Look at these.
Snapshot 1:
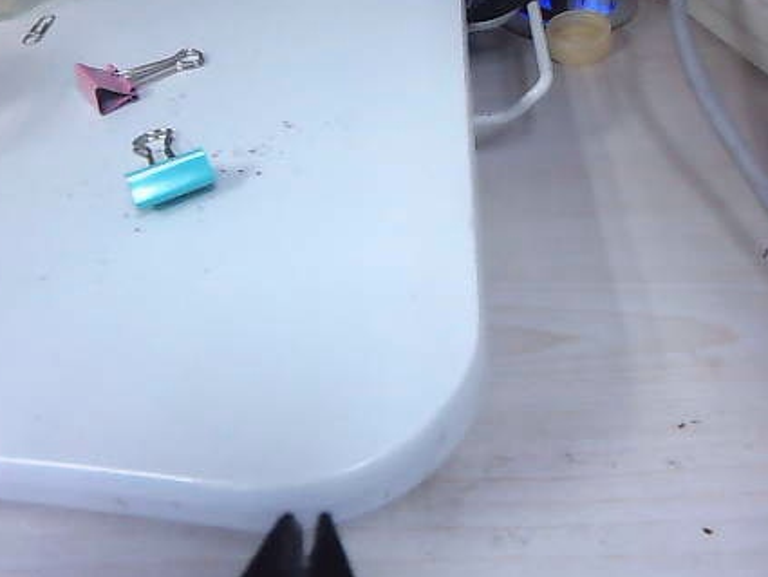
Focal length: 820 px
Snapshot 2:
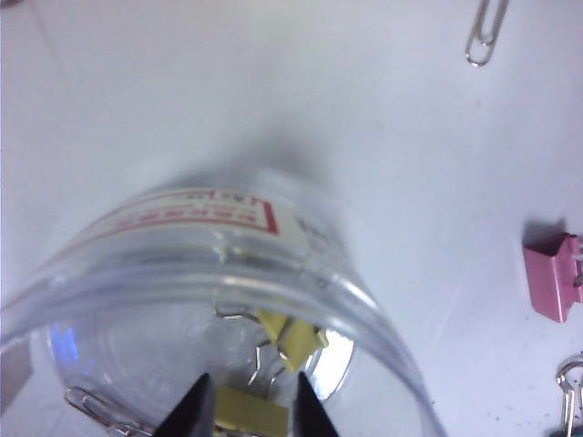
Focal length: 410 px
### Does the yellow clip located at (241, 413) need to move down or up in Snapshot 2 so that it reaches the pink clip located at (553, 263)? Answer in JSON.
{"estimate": "up"}

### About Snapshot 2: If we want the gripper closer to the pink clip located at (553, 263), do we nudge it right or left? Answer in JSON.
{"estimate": "right"}

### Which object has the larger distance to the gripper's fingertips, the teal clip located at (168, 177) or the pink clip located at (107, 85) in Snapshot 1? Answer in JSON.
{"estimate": "pink clip"}

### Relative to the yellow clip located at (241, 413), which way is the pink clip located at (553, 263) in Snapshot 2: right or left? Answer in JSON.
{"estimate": "right"}

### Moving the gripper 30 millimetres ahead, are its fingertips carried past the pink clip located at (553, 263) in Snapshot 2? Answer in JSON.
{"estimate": false}

